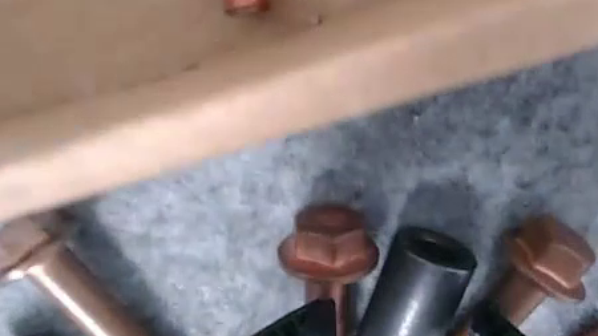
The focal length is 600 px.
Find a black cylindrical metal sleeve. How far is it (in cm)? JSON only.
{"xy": [427, 272], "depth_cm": 11.7}
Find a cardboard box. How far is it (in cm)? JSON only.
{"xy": [113, 73], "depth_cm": 11.9}
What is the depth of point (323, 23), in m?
0.110
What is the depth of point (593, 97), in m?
0.119
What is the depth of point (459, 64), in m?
0.051
